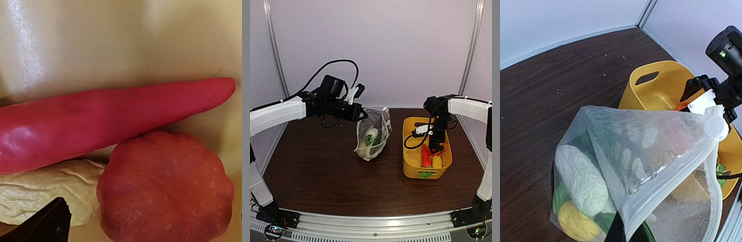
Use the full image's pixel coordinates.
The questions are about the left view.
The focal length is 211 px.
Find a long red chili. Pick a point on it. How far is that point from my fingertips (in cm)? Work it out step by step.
Where the fingertips would meet: pixel (156, 214), depth: about 9.2 cm
Long red chili: pixel (100, 118), depth: about 10.3 cm
Forward = object depth - fingertip depth = 10.3 - 9.2 = 1.1 cm
Right of the fingertips: about -2.7 cm
Down from the fingertips: about -4.6 cm
Total distance = sqrt(forward^2 + right^2 + down^2) = sqrt(1.1^2 + (-2.7)^2 + (-4.6)^2) = 5.4 cm
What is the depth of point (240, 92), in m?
0.137
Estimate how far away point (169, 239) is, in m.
0.083
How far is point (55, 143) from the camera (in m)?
0.100
